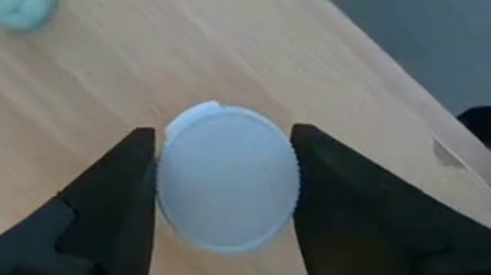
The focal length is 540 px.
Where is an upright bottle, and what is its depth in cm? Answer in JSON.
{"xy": [230, 178], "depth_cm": 10.0}
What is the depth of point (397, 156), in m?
0.16
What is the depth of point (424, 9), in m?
1.15
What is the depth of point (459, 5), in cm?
114.9
